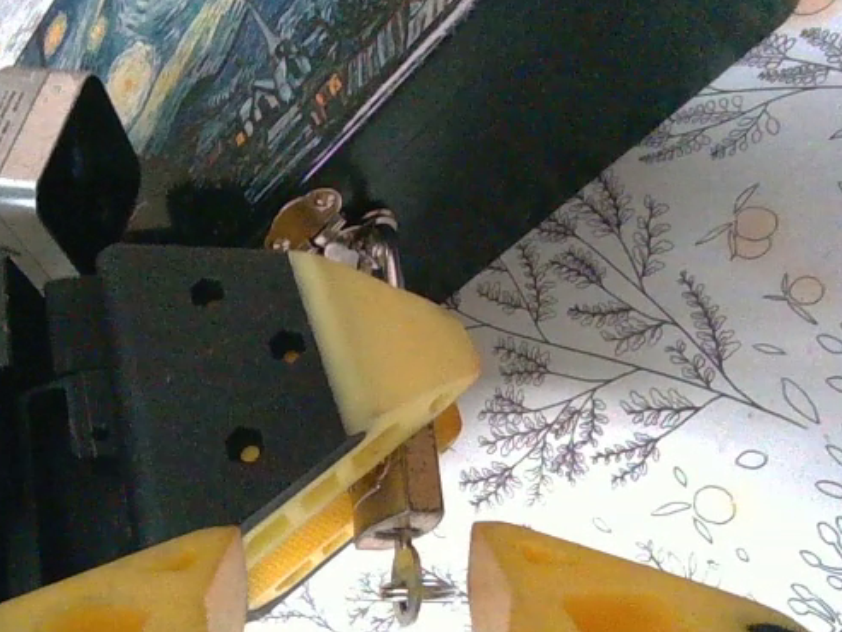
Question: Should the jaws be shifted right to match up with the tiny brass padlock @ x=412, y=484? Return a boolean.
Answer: true

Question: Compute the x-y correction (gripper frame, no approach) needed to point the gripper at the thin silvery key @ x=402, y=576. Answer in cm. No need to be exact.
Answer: Aligning the claw with the thin silvery key @ x=402, y=576 in gripper coordinates takes 1 cm right and 3 cm down.

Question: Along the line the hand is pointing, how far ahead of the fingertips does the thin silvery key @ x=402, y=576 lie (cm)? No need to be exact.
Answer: The remaining forward travel before the fingers are even with the thin silvery key @ x=402, y=576 is 2 cm.

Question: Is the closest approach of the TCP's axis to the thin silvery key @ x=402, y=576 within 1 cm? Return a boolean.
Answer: false

